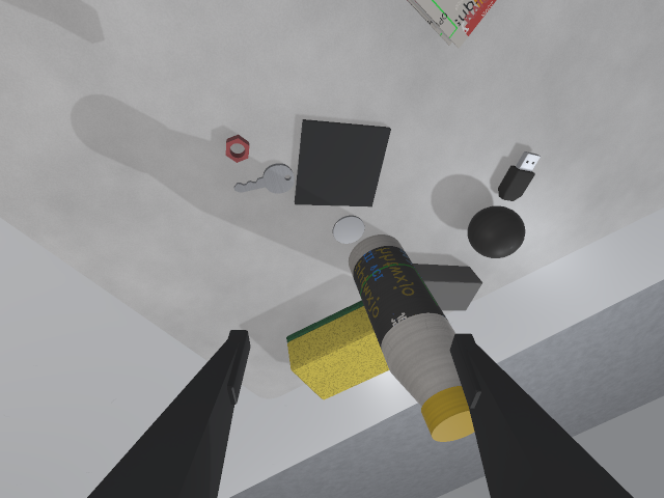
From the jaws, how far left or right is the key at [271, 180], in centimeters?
left by 4.7 centimeters
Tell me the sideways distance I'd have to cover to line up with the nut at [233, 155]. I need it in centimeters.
left by 6.6 centimeters
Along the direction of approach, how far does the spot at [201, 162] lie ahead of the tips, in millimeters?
97 millimeters
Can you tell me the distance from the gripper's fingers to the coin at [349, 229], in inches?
4.7 inches
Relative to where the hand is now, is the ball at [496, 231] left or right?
right
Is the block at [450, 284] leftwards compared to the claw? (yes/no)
no
